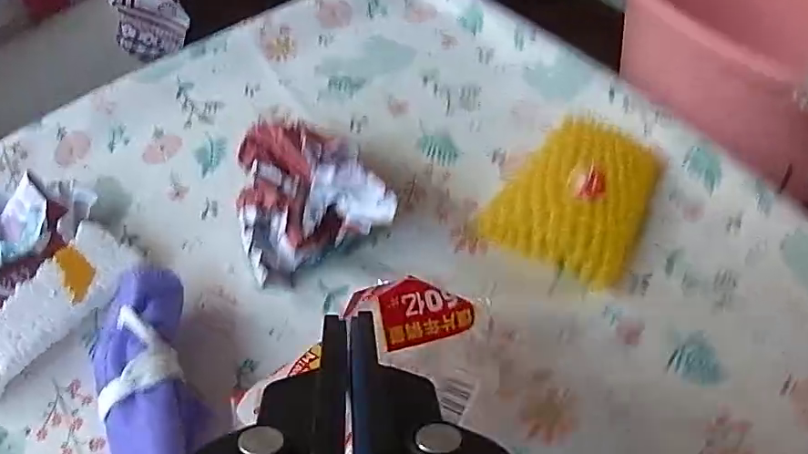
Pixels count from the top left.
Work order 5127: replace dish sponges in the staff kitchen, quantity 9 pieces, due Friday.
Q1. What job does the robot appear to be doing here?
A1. Probably clearing litter off a table

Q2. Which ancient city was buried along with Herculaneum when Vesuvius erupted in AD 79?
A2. Pompeii

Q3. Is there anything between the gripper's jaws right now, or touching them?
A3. Nothing clearly gripped; a plastic wrapper lies just beneath

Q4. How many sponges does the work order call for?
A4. 9 pieces

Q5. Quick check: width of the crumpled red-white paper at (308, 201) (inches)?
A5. About 2 inches.

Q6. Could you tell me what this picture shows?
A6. A black gripper hovers over a table with a floral cover, where wrappers, crumpled paper, a yellow textured pad and rolled cloths are scattered near a pink container.

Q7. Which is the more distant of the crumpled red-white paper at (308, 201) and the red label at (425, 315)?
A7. The crumpled red-white paper.

